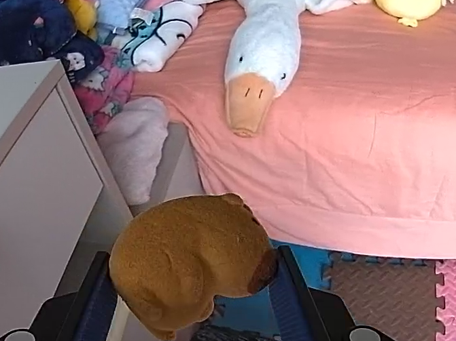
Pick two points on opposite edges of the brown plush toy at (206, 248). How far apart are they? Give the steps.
Physical span: about 4.2 cm
Opposite edges: (121, 296), (257, 220)
Span in the image = sqrt((257 - 121)^2 + (296 - 220)^2) = 156 px
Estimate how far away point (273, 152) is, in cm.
77.0
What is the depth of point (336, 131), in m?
0.713
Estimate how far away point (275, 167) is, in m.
0.791
